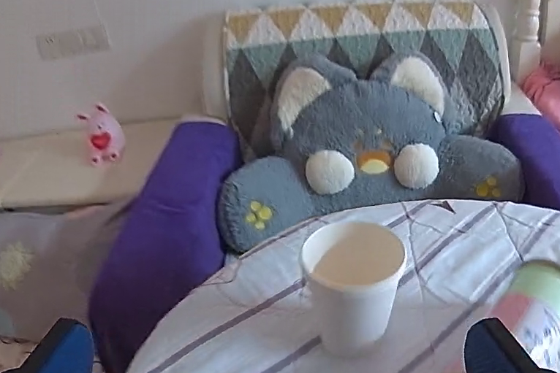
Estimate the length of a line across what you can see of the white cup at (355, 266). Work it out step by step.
Real span: about 9.3 cm
Endpoints: (343, 222), (376, 341)
Span in pixels = sqrt((376 - 343)^2 + (341 - 222)^2) = 123 px
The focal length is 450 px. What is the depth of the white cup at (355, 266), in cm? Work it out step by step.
Depth = focal length * real span / span in pixels = 450 * 9.3 / 123 = 34.0 cm
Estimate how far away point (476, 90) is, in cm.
95.6
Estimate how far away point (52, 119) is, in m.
1.356
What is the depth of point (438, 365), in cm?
31.2
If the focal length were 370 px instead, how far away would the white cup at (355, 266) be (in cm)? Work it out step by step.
Depth = focal length * real span / span in pixels = 370 * 9.3 / 123 = 28.0 cm
